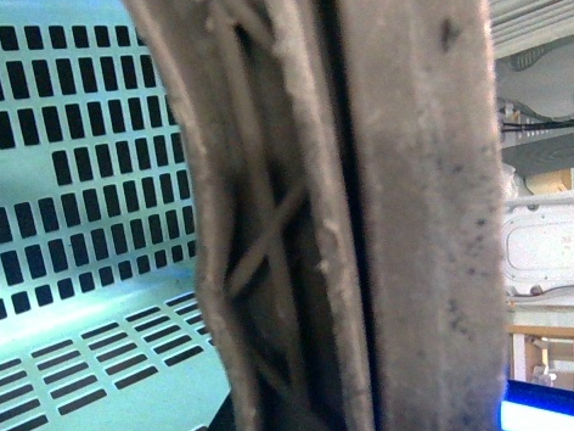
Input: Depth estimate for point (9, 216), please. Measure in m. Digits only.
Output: 0.27
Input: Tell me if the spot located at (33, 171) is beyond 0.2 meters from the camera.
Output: yes
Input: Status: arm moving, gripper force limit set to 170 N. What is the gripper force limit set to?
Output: 170 N
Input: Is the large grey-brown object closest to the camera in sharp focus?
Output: No, it's somewhat blurry
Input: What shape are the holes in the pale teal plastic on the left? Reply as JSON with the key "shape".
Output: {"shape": "rectangular"}
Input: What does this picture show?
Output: A large grey-brown ribbed object fills the middle of the view, with pale teal plastic full of slots on the left and a cluttered background on the right.
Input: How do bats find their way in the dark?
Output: Many bats make high-pitched calls and listen for the echoes.
